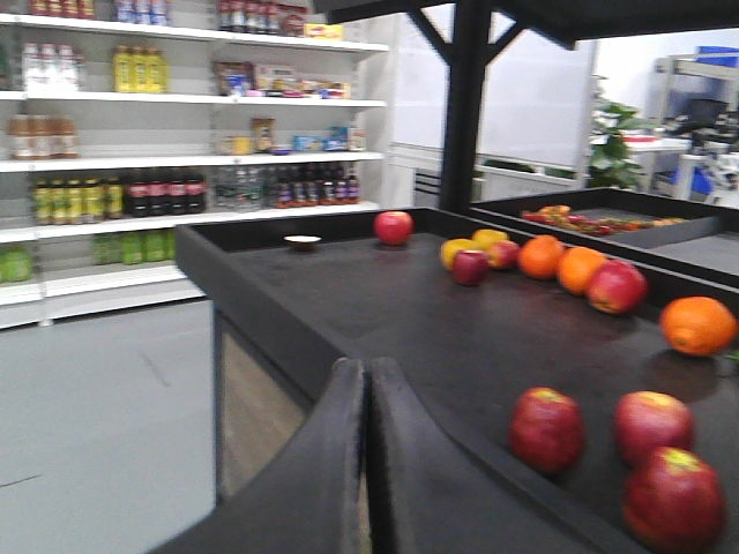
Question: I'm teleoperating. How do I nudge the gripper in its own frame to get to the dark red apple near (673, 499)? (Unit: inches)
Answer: 9.6 inches right, 10.6 inches down, 9.8 inches forward

